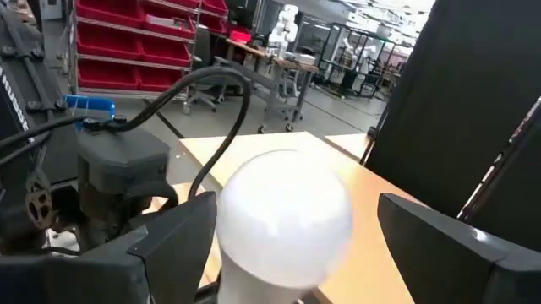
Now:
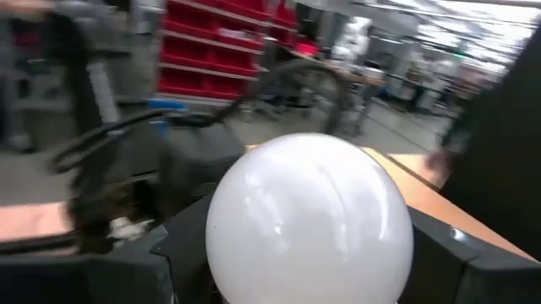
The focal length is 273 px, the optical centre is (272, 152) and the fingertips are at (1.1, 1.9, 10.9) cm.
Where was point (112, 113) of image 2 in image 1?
[24, 121]
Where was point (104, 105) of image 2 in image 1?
[19, 112]
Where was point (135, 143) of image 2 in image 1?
[53, 150]
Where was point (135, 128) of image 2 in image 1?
[52, 134]
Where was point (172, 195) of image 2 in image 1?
[99, 199]
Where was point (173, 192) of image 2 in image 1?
[100, 197]
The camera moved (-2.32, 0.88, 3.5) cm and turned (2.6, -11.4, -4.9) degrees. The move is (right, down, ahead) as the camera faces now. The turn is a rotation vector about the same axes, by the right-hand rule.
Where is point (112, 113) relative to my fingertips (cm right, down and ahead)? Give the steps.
In image 1: (24, 121)
Lens distortion: small
With the camera's turn undone = (24, 121) rotated by (-2.6, 11.4, 4.9) degrees = (112, 121)
Disparity in y = 121 - 113 = 8 px, too small to triangulate
Depth by eye ≈ 26.2 cm
Right of the camera ≈ -15.5 cm
Down from the camera ≈ -3.8 cm
From the fingertips = (right, down, depth) - fingertips = (-15.5, -3.8, 26.2) - (1.1, 1.9, 10.9) = (-16.6, -5.7, 15.3) cm
Between the fingers? no
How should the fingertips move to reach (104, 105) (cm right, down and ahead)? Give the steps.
In image 1: (19, 112)
Lens distortion: small
With the camera's turn undone = (19, 112) rotated by (-2.6, 11.4, 4.9) degrees = (109, 113)
Disparity in y = 113 - 105 = 8 px, too small to triangulate
Depth by eye ≈ 26.4 cm
Right of the camera ≈ -16.4 cm
Down from the camera ≈ -4.6 cm
From the fingertips = (right, down, depth) - fingertips = (-16.4, -4.6, 26.4) - (1.1, 1.9, 10.9) = (-17.5, -6.5, 15.5) cm
Between the fingers? no
